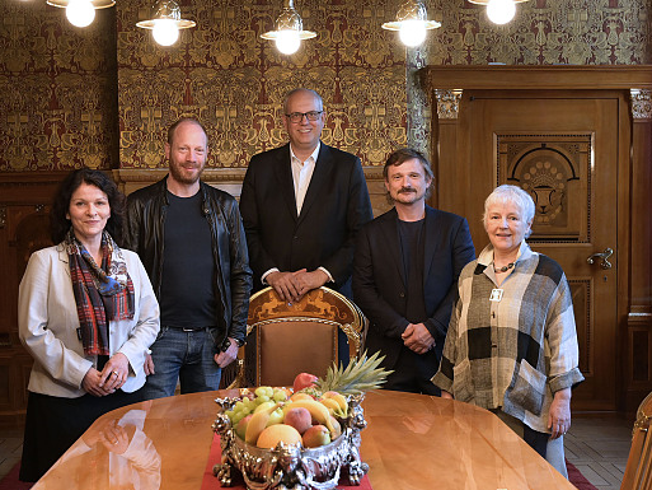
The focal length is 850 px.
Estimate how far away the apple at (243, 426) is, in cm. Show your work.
Edges: (249, 415), (242, 440)
Real size ≈ 5.9 cm
Apparent size = sqrt((249 - 242)^2 + (440 - 415)^2) = 26 px
Distance = focal length * real size / apparent size = 850 * 5.9 / 26 = 192.9 cm
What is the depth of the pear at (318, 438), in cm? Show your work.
Edges: (301, 437), (330, 437)
Real size ≈ 6.3 cm
Apparent size = 330 - 301 = 29 px
Distance = focal length * real size / apparent size = 850 * 6.3 / 29 = 184.7 cm
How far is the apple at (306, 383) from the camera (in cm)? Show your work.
Edges: (292, 385), (318, 378)
Real size ≈ 7.0 cm
Apparent size = sqrt((318 - 292)^2 + (385 - 378)^2) = 27 px
Distance = focal length * real size / apparent size = 850 * 7.0 / 27 = 220.4 cm
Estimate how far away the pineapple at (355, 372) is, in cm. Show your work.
Edges: (316, 383), (384, 358)
Real size ≈ 18.0 cm
Apparent size = sqrt((384 - 316)^2 + (383 - 358)^2) = 72 px
Distance = focal length * real size / apparent size = 850 * 18.0 / 72 = 212.5 cm
